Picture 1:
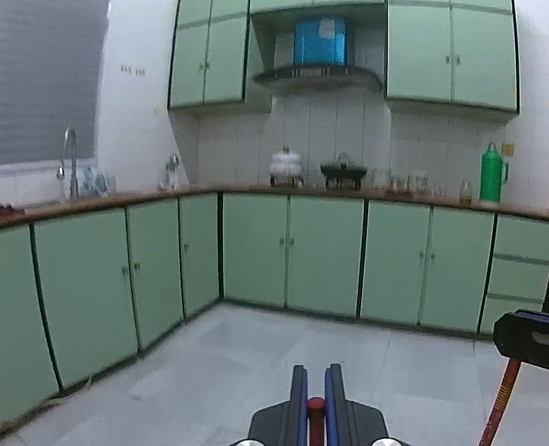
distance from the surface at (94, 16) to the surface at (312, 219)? 1.9 m.
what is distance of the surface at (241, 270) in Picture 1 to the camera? 2.5 m.
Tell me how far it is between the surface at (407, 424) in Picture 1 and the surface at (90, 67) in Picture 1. 2.5 m.
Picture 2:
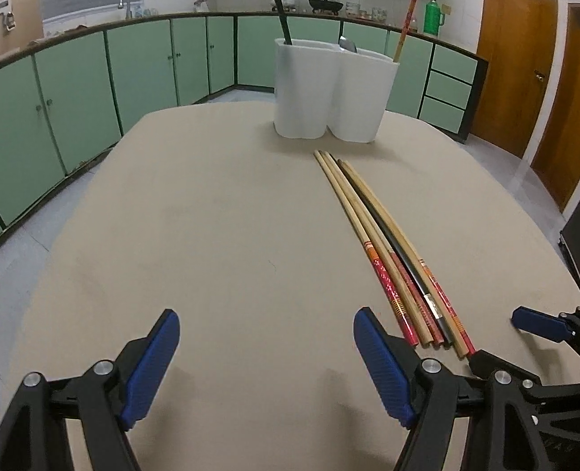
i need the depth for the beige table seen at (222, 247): 0.2 m.
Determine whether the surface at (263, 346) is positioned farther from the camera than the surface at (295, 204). No.
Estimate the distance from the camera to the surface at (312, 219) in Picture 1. 2.2 m.
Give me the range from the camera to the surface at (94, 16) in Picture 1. 1.9 m.
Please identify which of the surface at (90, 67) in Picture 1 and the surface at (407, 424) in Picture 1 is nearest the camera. The surface at (407, 424) in Picture 1.
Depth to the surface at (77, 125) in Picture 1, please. 1.9 m.
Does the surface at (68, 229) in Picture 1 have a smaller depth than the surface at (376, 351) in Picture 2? No.
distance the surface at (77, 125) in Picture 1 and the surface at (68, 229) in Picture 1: 0.9 m.
